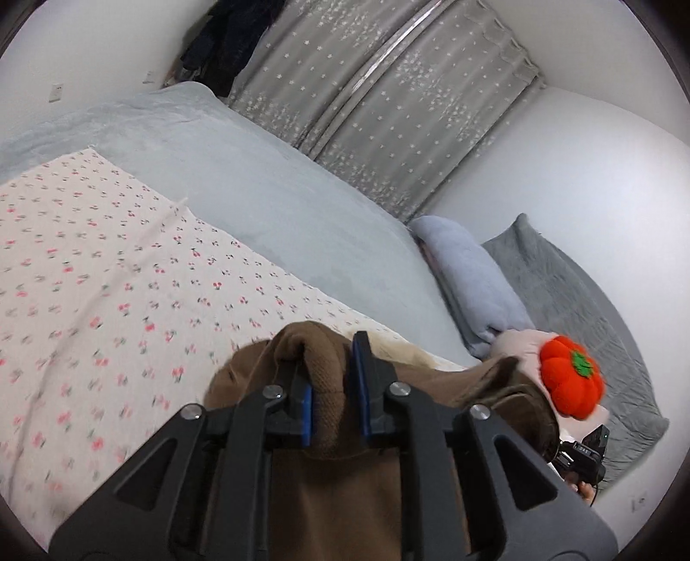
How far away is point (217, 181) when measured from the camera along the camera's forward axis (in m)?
0.535

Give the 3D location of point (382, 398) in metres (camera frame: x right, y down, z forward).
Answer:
(0.015, 0.039, 0.078)

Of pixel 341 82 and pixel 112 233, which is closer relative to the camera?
pixel 112 233

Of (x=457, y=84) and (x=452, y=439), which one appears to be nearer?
(x=452, y=439)

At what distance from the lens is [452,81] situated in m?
1.663

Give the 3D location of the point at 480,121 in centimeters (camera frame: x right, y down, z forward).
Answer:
(136.2, -145.0, 191.0)

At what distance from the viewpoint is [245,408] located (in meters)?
0.070

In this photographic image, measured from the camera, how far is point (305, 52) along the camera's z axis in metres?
1.413

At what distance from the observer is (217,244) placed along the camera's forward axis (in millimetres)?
406

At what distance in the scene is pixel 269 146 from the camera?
941 millimetres

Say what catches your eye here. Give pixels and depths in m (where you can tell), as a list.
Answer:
- bed (268,181): 0.705 m
- cherry-print sheet (108,281): 0.228 m
- brown garment (345,496)

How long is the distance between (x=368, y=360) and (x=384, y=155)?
7.354 ft

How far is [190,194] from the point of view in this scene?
17.33 inches

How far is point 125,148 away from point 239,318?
44.4 centimetres

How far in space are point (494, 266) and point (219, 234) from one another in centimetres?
119.9

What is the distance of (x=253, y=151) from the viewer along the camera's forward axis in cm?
79.0

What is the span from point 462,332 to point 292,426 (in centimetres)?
91.0
